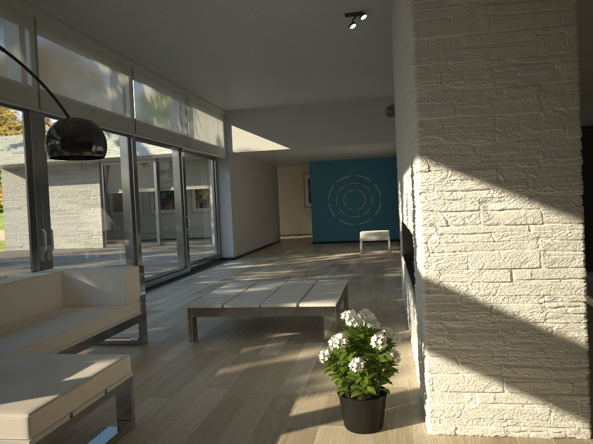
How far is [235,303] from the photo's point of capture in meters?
4.17

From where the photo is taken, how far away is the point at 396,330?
14.1 feet

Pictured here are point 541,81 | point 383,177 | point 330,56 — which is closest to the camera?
point 541,81

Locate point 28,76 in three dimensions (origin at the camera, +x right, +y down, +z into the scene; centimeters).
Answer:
(-246, -127, 470)

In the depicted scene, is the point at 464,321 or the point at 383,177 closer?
the point at 464,321

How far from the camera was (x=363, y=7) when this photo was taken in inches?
204

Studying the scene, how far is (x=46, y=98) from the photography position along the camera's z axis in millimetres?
4935

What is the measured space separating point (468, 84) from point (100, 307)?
3.07 metres

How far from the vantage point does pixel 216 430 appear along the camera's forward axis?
251 centimetres

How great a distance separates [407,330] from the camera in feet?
14.0

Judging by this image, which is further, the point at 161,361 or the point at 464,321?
the point at 161,361

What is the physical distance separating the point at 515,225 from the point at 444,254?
33 cm

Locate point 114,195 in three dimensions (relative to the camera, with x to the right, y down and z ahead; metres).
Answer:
(-2.21, -0.24, 6.24)

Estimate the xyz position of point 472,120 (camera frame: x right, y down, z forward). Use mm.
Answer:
(787, -425, 2299)

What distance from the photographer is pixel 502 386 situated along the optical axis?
2.31m

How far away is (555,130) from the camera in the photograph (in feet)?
7.34

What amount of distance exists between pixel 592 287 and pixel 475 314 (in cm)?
429

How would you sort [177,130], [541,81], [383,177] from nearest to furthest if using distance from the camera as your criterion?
[541,81] < [177,130] < [383,177]

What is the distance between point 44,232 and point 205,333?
71.6 inches

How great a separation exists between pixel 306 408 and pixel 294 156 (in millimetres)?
9621

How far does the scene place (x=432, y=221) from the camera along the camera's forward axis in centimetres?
234

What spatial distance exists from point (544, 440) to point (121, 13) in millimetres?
4960

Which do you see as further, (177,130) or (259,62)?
(177,130)
